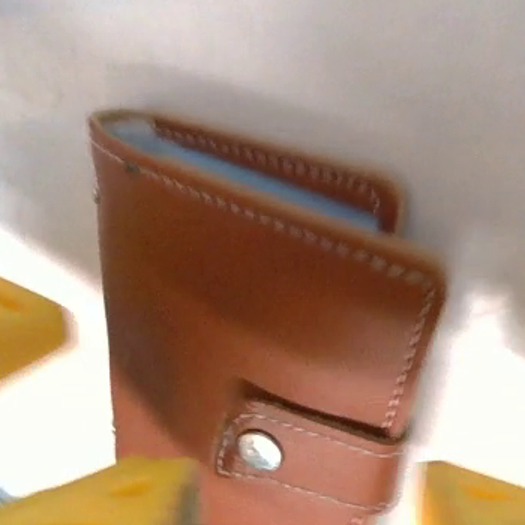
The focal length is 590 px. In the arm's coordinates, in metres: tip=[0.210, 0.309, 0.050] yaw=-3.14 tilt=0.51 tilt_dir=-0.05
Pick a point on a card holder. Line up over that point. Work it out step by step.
Card holder: at (255, 350)
Spot straight below the gripper: (358, 419)
Offset right in the image: about -0.021 m
Offset up in the image: about 0.009 m
Image right, in the arm's axes = (cos(yaw), sin(yaw)) = (cos(-3.14), sin(-3.14)) = (-1.000, -0.002)
Image up, in the arm's axes = (-sin(yaw), cos(yaw)) = (0.002, -1.000)
Move = offset right * image right + offset up * image up = -0.021 * (-1.000, -0.002) + 0.009 * (0.002, -1.000) = (0.021, -0.009) m
Target = tip + move = (0.210, 0.309) + (0.021, -0.009) = (0.231, 0.300) m
Length of the move = sqrt(0.021^2 + (-0.009)^2) = 0.023 m
Lined up already (within 0.02 m)? 0.023 >= 0.02, so no
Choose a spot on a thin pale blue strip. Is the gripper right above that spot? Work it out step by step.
Thin pale blue strip: at (252, 177)
Spot straight below the gripper: (358, 419)
Offset right in the image: about -0.029 m
Offset up in the image: about 0.039 m
Image right, in the arm's axes = (cos(yaw), sin(yaw)) = (cos(-3.14), sin(-3.14)) = (-1.000, -0.002)
Image up, in the arm's axes = (-sin(yaw), cos(yaw)) = (0.002, -1.000)
Move = offset right * image right + offset up * image up = -0.029 * (-1.000, -0.002) + 0.039 * (0.002, -1.000) = (0.029, -0.039) m
Target = tip + move = (0.210, 0.309) + (0.029, -0.039) = (0.239, 0.270) m
Length of the move = sqrt(0.029^2 + (-0.039)^2) = 0.049 m
Lined up (within 0.02 m)? 0.049 >= 0.02, so no
